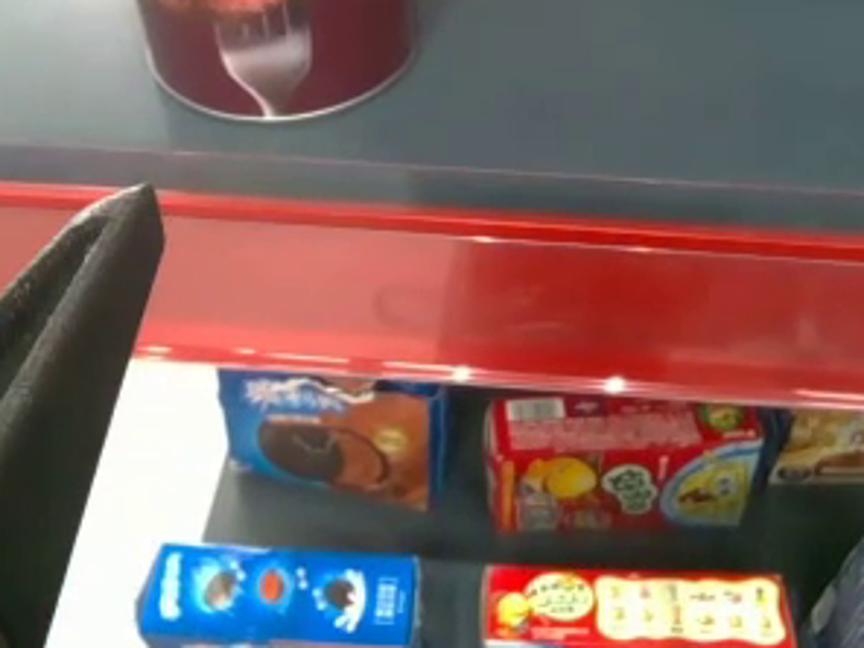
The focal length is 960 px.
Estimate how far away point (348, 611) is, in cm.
49.2
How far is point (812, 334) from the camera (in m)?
0.21
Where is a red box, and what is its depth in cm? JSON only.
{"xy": [605, 637], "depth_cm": 48.2}
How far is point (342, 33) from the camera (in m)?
0.22
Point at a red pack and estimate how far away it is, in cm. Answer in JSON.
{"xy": [605, 462], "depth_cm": 56.3}
